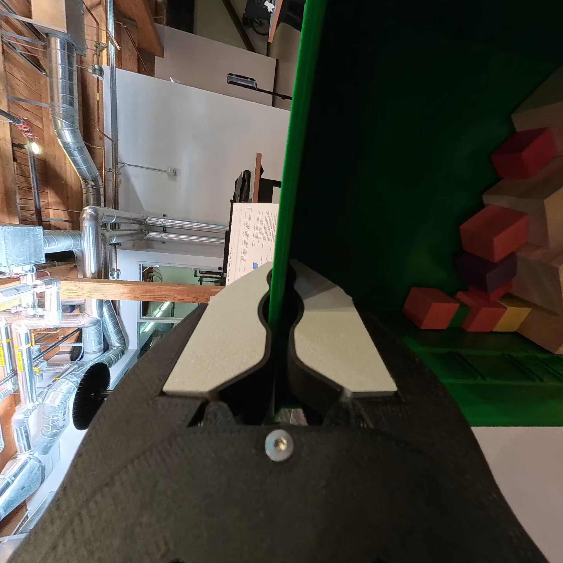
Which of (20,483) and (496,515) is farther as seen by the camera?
(20,483)

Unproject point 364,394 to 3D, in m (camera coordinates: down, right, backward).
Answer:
(0.030, 0.022, -0.062)

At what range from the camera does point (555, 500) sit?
29.7 cm

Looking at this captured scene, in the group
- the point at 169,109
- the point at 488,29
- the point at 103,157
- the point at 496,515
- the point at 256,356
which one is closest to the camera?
the point at 496,515

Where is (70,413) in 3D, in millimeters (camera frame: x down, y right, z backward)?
(1459, -2330, -2609)

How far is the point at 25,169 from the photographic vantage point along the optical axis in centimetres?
279.8

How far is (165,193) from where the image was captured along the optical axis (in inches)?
161.39

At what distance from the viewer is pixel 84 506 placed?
0.04 meters

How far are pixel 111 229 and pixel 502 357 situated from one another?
3635 millimetres

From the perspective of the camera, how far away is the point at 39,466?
2.39 m

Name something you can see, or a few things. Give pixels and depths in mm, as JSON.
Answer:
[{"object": "green box", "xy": [381, 152], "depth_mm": 154}]

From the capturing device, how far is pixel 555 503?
29.6 centimetres

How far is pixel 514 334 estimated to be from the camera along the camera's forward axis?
0.20 m

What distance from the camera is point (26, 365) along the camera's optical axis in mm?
2212

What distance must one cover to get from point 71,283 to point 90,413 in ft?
4.72

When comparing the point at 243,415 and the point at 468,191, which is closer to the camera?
the point at 243,415

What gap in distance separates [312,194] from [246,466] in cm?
15.1

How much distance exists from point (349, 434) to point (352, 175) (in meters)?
0.15
